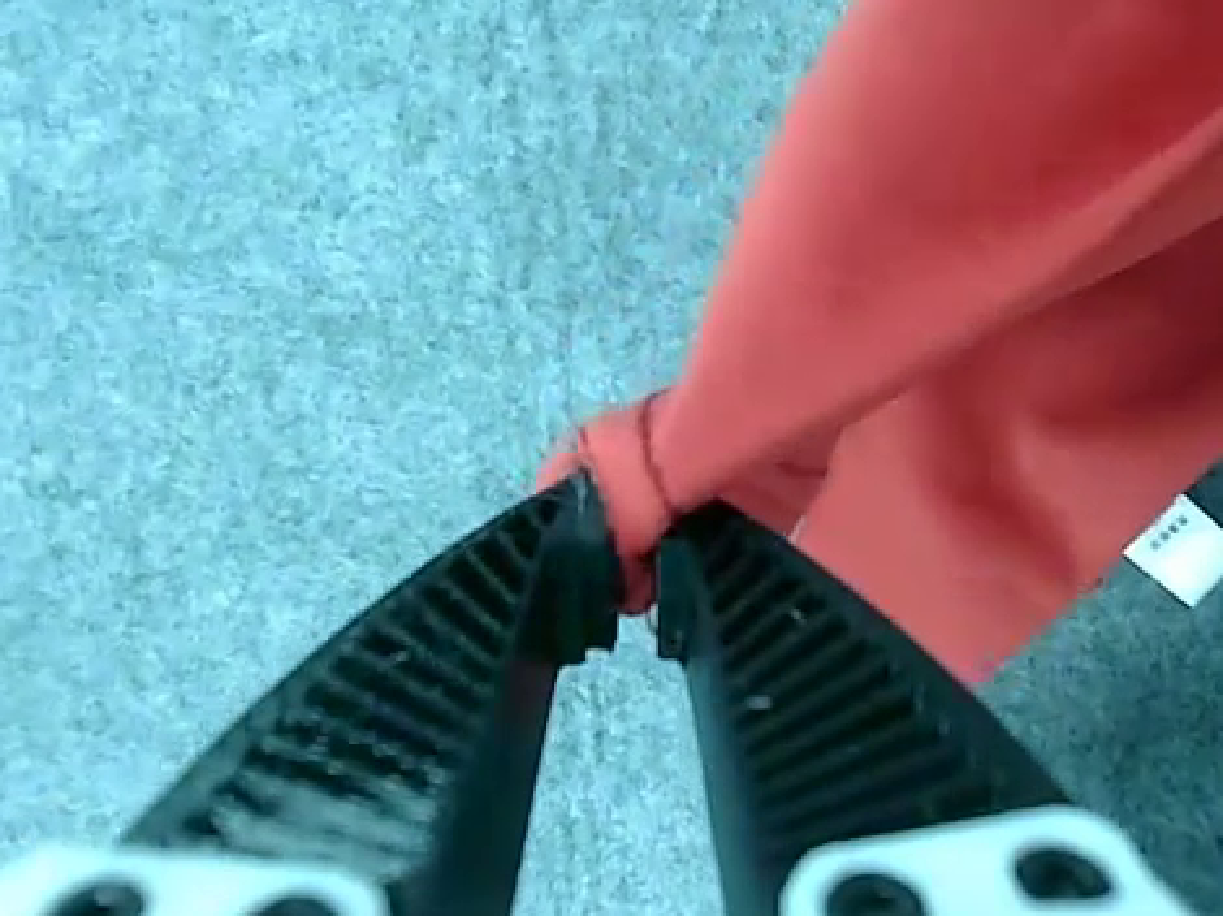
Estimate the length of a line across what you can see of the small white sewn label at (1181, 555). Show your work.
True size ≈ 1.6 cm
Opposite edges: (1155, 582), (1214, 523)
Apparent size = sqrt((1214 - 1155)^2 + (582 - 523)^2) = 83 px
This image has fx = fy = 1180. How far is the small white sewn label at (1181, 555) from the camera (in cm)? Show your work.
Distance from the camera = focal length * true size / apparent size = 1180 * 1.6 / 83 = 22.7 cm
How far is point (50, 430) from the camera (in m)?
0.307
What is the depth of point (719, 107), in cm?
26.2
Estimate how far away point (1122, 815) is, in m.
0.229
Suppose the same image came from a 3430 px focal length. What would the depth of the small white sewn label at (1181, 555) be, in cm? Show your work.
Distance from the camera = focal length * true size / apparent size = 3430 * 1.6 / 83 = 66.1 cm
